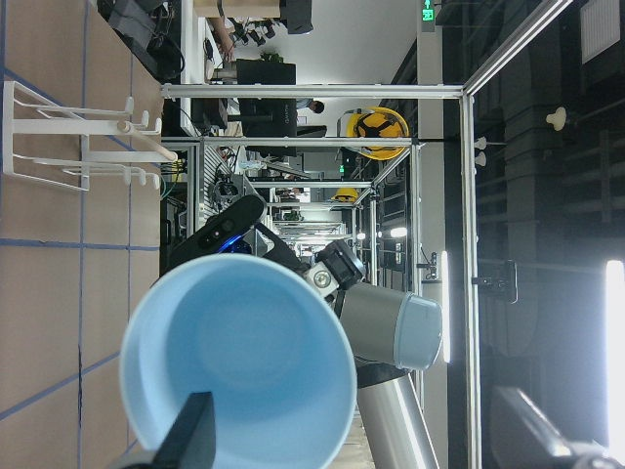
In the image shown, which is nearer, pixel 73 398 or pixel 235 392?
pixel 235 392

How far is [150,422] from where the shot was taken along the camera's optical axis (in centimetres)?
15.7

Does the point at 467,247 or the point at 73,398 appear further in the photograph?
the point at 467,247

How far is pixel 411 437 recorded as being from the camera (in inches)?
20.42

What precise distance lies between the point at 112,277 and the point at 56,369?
0.875 feet

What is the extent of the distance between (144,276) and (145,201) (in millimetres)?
195

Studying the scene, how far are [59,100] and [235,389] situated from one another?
76.4 centimetres

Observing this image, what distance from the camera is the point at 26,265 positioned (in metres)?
0.68

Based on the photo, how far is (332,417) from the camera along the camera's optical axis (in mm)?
169

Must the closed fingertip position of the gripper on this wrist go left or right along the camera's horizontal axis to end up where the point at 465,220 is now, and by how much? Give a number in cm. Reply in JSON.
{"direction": "right", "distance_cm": 42.7}

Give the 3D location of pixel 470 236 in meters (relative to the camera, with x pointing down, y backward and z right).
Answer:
(0.009, -1.335, 0.453)

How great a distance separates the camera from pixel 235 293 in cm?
19.6

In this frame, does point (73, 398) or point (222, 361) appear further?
point (73, 398)

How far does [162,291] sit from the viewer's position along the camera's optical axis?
0.535ft

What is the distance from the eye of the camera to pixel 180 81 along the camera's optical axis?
4.747 ft

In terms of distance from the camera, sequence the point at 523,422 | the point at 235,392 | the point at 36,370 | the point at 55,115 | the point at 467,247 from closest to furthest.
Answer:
the point at 523,422 < the point at 235,392 < the point at 36,370 < the point at 55,115 < the point at 467,247

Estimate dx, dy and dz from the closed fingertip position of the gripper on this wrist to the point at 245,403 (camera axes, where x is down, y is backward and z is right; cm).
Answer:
(1.2, -2.7, -4.1)

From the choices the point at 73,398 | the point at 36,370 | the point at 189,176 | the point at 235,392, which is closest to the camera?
the point at 235,392

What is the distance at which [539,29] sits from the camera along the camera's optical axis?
36.87 inches

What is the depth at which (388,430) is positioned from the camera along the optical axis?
0.52 metres

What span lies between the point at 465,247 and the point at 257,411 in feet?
4.14

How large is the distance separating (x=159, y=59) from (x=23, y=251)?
0.81 m

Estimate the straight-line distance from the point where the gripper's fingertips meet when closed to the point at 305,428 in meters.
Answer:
0.03

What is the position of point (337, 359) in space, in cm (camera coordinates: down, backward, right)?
(4.9, -17.7, 0.8)

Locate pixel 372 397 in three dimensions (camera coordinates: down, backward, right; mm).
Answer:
(191, -528, 65)

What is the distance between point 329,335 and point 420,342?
0.26m

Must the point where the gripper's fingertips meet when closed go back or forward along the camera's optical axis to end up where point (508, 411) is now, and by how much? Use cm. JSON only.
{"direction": "back", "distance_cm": 2.8}
